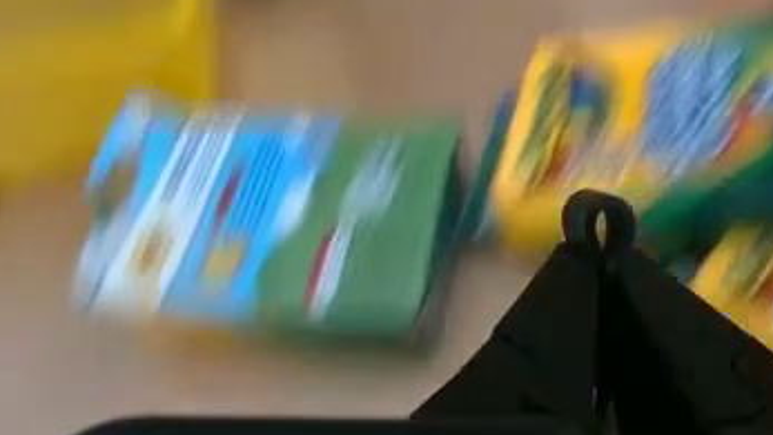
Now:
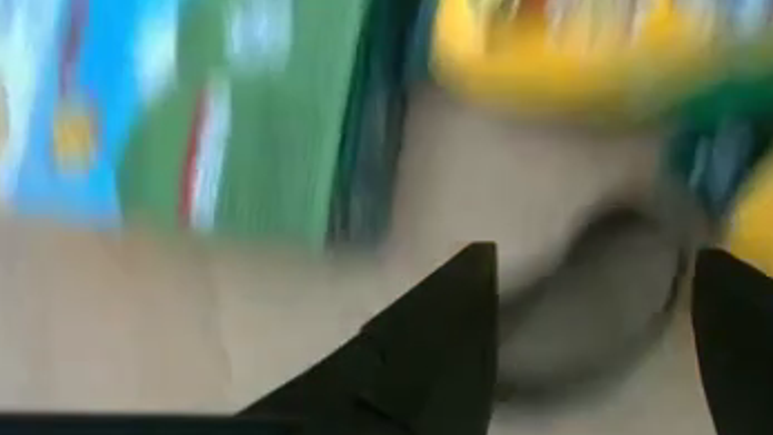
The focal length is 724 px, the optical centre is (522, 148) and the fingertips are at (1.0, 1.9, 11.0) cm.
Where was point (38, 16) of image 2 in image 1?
[200, 187]
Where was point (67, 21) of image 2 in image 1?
[223, 190]
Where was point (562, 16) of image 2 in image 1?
[571, 180]
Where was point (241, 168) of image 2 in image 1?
[355, 272]
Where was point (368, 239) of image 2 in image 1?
[423, 343]
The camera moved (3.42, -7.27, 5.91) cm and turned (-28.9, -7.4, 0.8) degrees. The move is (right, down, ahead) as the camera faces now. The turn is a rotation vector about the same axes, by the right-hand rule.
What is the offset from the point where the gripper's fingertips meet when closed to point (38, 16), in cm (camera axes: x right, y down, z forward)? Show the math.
Match in image 1: (200, 187)
Lens distortion: small
With the camera's turn undone = (200, 187) rotated by (28.9, 7.4, -0.8) degrees = (279, -190)
Shift in x = 279 - 38 = 241 px
Pixels from centre = 279 - 522 = -243 px
Depth = (focal length * move right - pixels from centre * move ahead) / shift = (724 * 3.42 - (-243) * 5.91) / 241 = (2476.08 - (-1436.13)) / 241 = 3912.21 / 241 = 16.2 cm
Right of the camera = (x - centre x) * depth / focal length = (38 - 522) * 16.2 / 724 = -10.8 cm
Down from the camera = (y - centre y) * depth / focal length = (16 - 148) * 16.2 / 724 = -3.0 cm
Offset = (right, down, depth) - fingertips = (-10.8, -3.0, 16.2) - (1.0, 1.9, 11.0) = (-11.8, -4.9, 5.2) cm
If I closed now, would that point be between the fingertips? no
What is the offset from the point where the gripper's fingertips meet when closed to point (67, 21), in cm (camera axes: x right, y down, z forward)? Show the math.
Match in image 1: (223, 190)
Lens distortion: small
With the camera's turn undone = (223, 190) rotated by (28.9, 7.4, -0.8) degrees = (303, -188)
Shift in x = 303 - 67 = 236 px
Pixels from centre = 303 - 522 = -219 px
Depth = (focal length * move right - pixels from centre * move ahead) / shift = (724 * 3.42 - (-219) * 5.91) / 236 = (2476.08 - (-1294.29)) / 236 = 3770.37 / 236 = 16.0 cm
Right of the camera ≈ -10.2 cm
Down from the camera ≈ -2.9 cm
Offset = (right, down, depth) - fingertips = (-10.2, -2.9, 16.0) - (1.0, 1.9, 11.0) = (-11.2, -4.8, 5.0) cm
If I closed now, would that point be between the fingertips? no
